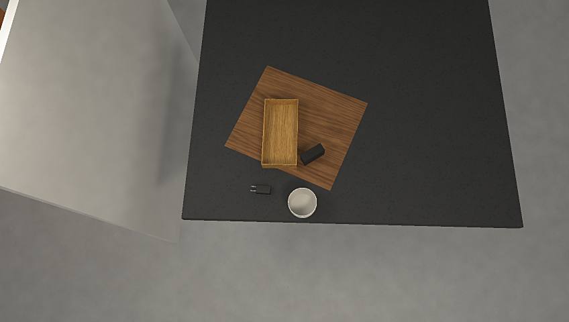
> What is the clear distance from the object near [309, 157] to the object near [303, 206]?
roughly 8.2 centimeters
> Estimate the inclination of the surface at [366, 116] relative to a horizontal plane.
roughly 1°
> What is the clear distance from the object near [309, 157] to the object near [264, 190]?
roughly 11.8 centimeters
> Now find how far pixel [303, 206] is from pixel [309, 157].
roughly 14.1 centimeters
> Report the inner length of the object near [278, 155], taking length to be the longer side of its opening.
roughly 20.9 centimeters
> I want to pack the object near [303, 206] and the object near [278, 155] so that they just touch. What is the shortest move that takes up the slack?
roughly 7.5 centimeters
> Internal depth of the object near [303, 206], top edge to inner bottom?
roughly 5.4 centimeters
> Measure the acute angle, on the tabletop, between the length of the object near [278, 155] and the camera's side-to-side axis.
roughly 88°
